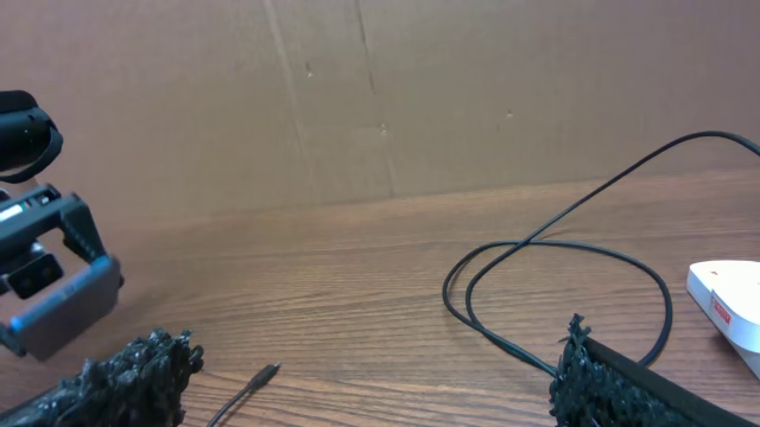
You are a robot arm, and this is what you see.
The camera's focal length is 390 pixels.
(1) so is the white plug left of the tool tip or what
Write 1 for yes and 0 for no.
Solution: 0
